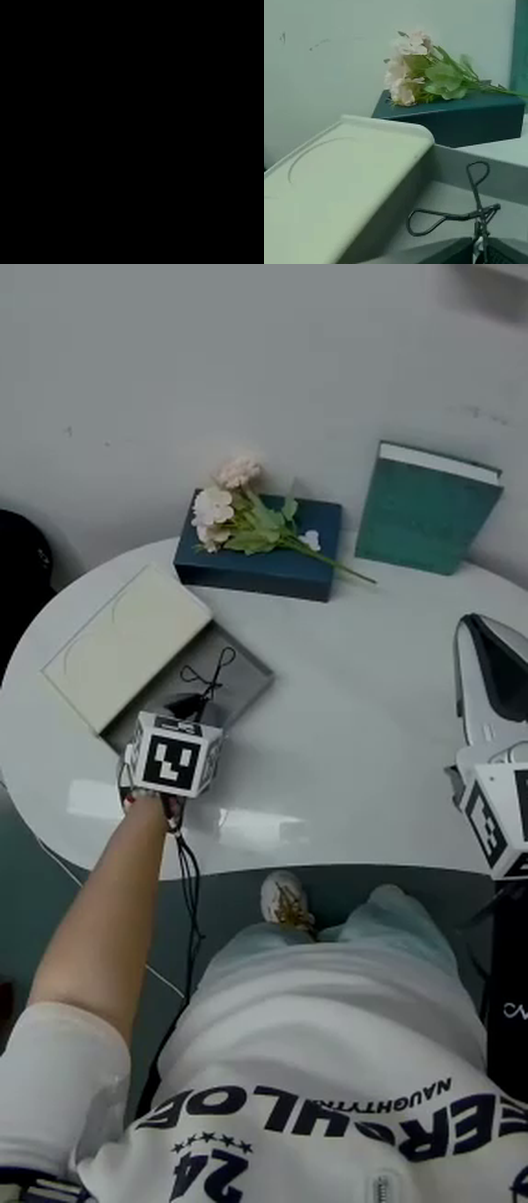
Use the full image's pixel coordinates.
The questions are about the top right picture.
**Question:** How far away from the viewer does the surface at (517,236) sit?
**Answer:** Maybe 5.2 inches.

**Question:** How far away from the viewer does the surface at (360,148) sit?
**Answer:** Maybe 8.1 inches.

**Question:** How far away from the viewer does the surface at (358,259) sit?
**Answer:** Maybe 5.1 inches.

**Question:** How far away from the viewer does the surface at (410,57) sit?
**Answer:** Maybe 10.3 inches.

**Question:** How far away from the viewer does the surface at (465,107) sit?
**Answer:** Maybe 10.1 inches.

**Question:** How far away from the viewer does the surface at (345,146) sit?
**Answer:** Maybe 8.5 inches.

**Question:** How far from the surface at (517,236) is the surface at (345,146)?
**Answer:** Approximately 7.8 inches.

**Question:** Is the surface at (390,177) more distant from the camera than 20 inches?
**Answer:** no

